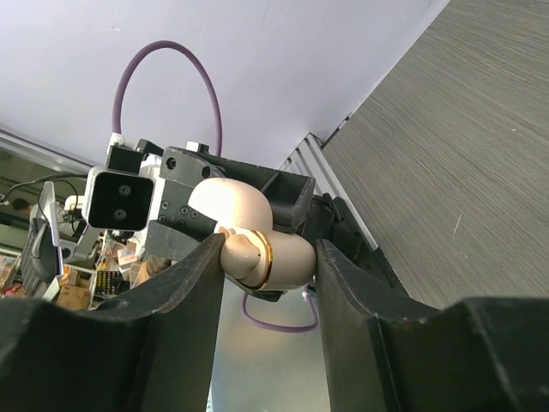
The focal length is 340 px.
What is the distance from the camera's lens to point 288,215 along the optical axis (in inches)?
5.67

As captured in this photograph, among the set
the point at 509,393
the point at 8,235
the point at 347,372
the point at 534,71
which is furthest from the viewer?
the point at 8,235

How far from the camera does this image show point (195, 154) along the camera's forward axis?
0.702 feet

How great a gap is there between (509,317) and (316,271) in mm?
109

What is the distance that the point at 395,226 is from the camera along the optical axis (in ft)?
1.53

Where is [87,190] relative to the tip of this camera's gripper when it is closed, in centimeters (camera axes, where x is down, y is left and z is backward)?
(-2.9, 12.9, -8.3)

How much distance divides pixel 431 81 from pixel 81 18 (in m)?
0.55

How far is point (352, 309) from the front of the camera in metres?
0.08

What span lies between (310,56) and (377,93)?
144mm

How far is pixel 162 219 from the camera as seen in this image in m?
0.23

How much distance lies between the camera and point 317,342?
0.50 m

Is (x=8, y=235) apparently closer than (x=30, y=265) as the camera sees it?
No

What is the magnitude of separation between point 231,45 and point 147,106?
0.19 metres

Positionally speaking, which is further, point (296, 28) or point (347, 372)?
point (296, 28)

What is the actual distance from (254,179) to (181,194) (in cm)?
5.4

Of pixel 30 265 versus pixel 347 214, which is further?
pixel 30 265

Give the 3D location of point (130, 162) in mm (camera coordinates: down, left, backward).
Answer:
(-31, 106, -245)

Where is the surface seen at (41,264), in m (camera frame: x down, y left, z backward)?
(0.104, 0.413, -0.586)

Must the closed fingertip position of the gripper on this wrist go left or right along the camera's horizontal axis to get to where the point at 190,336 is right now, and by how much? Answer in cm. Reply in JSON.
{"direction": "left", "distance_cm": 2.0}

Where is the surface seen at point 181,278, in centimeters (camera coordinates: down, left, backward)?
(2.0, 2.6, -9.3)

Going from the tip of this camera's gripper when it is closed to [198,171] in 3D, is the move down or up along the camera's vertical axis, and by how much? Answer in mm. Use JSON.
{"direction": "up", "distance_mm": 39}

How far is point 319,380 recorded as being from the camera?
0.47 meters

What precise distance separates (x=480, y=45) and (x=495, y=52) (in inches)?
1.23

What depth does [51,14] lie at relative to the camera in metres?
0.50

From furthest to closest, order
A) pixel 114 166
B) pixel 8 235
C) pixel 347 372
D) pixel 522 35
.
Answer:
pixel 8 235 > pixel 522 35 > pixel 114 166 > pixel 347 372

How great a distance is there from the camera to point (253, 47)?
0.59m

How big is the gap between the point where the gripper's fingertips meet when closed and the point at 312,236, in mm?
271
